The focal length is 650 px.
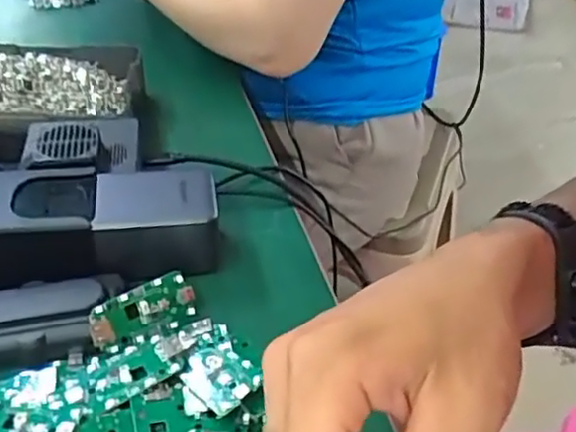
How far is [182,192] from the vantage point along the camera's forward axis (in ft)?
1.40

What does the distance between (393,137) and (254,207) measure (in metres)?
0.31

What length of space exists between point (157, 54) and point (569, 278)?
1.481ft

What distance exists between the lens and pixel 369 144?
71.4 centimetres

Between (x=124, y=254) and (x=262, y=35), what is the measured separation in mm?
258

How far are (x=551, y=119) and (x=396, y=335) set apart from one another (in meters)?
1.84

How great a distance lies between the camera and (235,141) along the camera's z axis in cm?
61.7

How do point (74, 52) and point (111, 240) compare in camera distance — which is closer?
point (111, 240)

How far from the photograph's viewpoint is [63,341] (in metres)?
0.39

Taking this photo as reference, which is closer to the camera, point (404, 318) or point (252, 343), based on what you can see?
point (404, 318)

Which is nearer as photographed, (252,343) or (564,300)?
(564,300)

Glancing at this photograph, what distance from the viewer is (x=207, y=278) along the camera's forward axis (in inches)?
17.16

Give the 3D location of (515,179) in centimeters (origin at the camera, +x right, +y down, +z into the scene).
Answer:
(61.8, -9.9, 174.4)

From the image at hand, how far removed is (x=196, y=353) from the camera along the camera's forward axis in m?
0.38

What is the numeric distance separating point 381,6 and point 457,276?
502mm

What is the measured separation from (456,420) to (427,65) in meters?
0.61

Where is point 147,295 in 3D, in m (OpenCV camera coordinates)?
(-0.084, 0.047, 0.397)

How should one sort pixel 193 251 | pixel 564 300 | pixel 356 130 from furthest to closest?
1. pixel 356 130
2. pixel 193 251
3. pixel 564 300

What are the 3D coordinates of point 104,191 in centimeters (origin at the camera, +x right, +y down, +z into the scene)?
(-11.6, -1.5, 42.3)

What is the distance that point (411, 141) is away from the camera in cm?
75.9

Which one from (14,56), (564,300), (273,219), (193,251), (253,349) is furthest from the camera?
(14,56)

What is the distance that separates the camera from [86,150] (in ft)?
1.46

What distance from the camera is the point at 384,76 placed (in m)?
0.71
